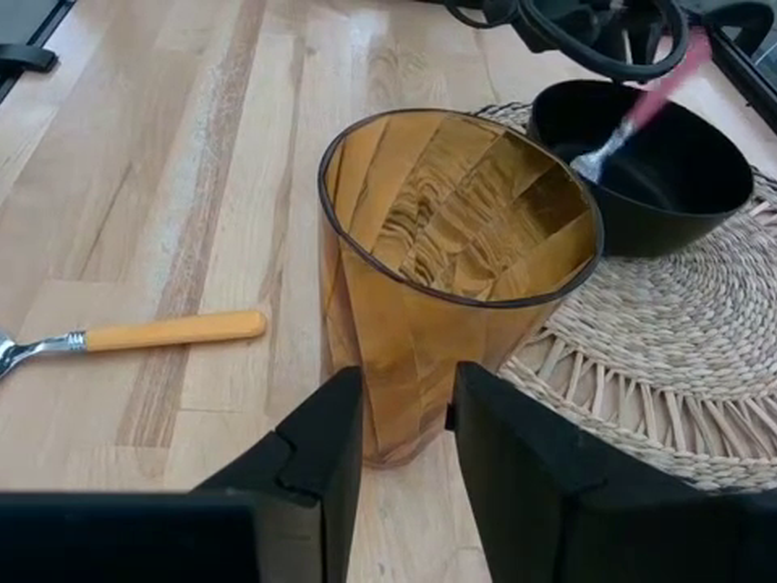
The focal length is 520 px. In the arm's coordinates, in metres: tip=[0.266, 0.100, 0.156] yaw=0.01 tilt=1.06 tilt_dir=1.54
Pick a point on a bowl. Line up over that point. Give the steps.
Bowl: at (658, 185)
Where the gripper would land: (347, 567)
Offset right in the image ≈ 0.250 m
Offset up in the image ≈ 0.286 m
Image right, in the arm's axes = (cos(yaw), sin(yaw)) = (cos(0.01), sin(0.01)) = (1.000, 0.010)
Image up, in the arm's axes = (-sin(yaw), cos(yaw)) = (-0.010, 1.000)
Move = offset right · image right + offset up · image up = 0.250 · (1.000, 0.010) + 0.286 · (-0.010, 1.000) = (0.247, 0.288) m
Goal = tip + move = (0.266, 0.100) + (0.247, 0.288) = (0.513, 0.388) m
Distance to move = √(0.247² + 0.288²) = 0.379 m
Lined up already (within 0.02 m)? 0.379 ≥ 0.02, so no
